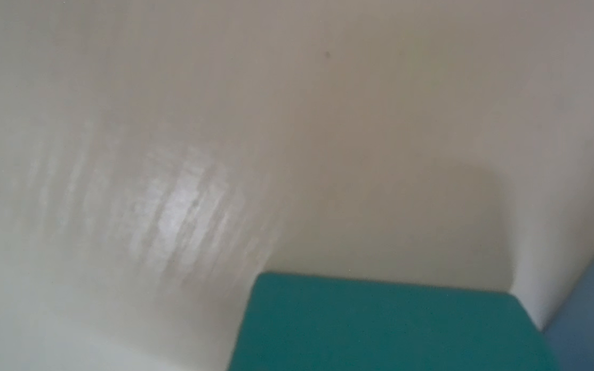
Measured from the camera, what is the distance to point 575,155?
61mm

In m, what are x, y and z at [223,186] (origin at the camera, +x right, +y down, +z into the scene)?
(-0.013, 0.001, 0.071)

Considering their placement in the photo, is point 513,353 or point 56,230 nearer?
point 513,353

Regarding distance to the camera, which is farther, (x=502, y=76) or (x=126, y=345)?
(x=126, y=345)

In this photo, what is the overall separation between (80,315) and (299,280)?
0.161ft

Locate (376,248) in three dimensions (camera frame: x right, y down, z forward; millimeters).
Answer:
(17, 12, 73)

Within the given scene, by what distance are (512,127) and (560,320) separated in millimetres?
47

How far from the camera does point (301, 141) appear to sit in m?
0.066

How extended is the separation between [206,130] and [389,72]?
0.033 metres

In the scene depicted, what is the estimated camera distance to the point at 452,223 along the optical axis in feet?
0.226

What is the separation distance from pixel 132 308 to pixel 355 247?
1.99 inches

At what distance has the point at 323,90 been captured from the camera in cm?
6.2

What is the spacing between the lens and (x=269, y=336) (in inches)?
2.40

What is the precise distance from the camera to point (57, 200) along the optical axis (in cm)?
7.6

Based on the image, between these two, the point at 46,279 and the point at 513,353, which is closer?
the point at 513,353

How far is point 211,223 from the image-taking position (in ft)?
0.244

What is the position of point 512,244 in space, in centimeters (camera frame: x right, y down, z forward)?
(4.6, 1.2, 6.9)

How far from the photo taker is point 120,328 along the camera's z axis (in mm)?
87

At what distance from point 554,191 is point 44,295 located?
108mm

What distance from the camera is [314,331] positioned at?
62mm

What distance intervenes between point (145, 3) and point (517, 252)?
0.080 m
